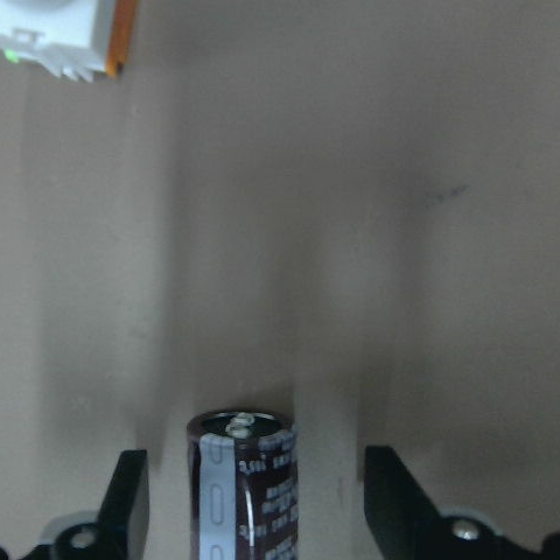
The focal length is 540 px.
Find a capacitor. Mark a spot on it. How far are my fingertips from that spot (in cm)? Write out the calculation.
Where the fingertips would meet: pixel (253, 475), depth: about 16.0 cm
Capacitor: pixel (240, 449), depth: about 13.5 cm
Ahead = object depth - fingertip depth = 13.5 - 16.0 = -2.5 cm
Right of the fingertips: about -0.5 cm
Down from the fingertips: about -1.6 cm
Straight-line distance = sqrt(ahead^2 + right^2 + down^2) = sqrt((-2.5)^2 + (-0.5)^2 + (-1.6)^2) = 3.0 cm
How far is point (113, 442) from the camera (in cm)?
16.6
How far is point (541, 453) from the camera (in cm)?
15.6
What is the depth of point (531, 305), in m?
0.154
